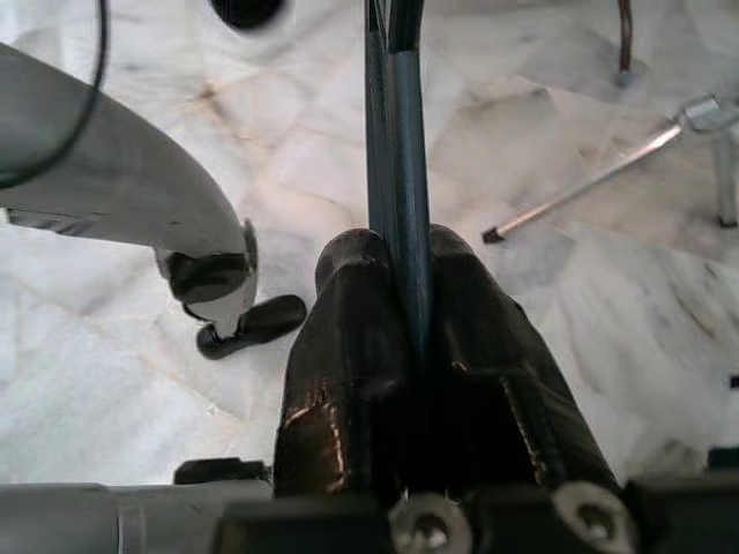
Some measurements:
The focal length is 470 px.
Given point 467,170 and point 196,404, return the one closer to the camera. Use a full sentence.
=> Between point 196,404 and point 467,170, the nearer to the camera turns out to be point 196,404.
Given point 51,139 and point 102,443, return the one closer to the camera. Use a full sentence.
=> Between point 102,443 and point 51,139, the nearer to the camera turns out to be point 51,139.
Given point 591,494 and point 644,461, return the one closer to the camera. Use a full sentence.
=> Between point 644,461 and point 591,494, the nearer to the camera turns out to be point 591,494.
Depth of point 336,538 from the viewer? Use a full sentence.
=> The camera sees point 336,538 at a depth of 59 millimetres.
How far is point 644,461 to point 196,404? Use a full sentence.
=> Measured in 3D, the distance from point 644,461 to point 196,404 is 733 millimetres.
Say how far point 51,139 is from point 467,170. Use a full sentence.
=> The estimated distance from point 467,170 to point 51,139 is 796 millimetres.
